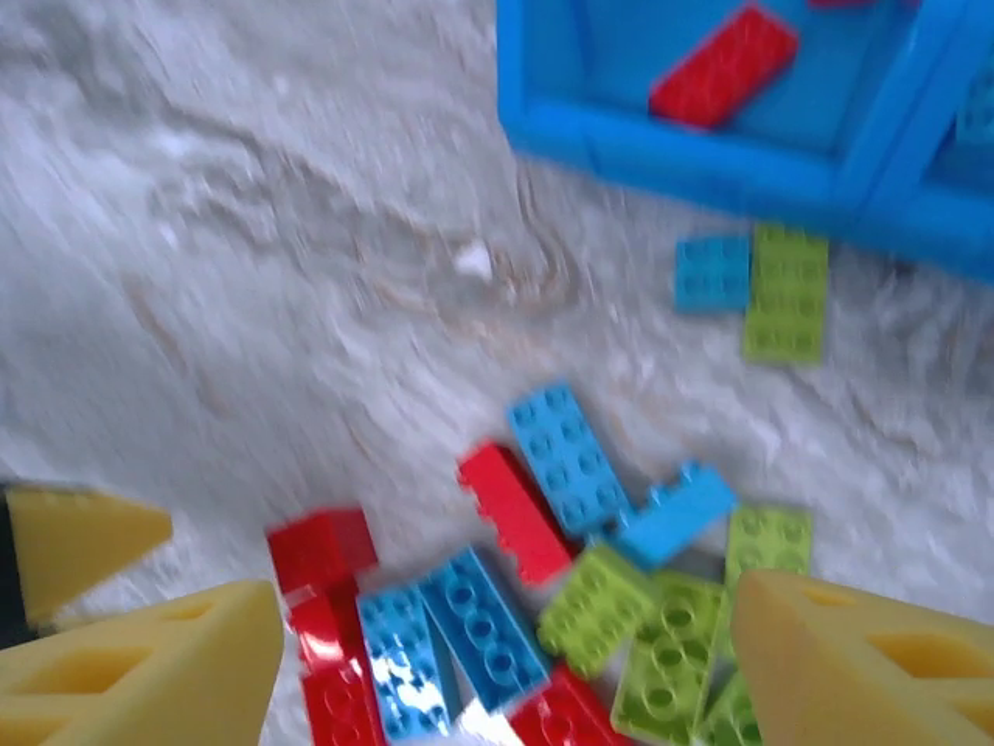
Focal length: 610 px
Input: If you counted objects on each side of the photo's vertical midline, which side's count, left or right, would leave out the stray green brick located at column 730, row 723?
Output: left
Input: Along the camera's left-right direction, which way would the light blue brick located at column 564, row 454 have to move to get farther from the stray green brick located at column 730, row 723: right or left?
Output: left
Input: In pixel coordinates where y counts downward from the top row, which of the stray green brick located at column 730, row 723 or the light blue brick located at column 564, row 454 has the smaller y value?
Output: the light blue brick
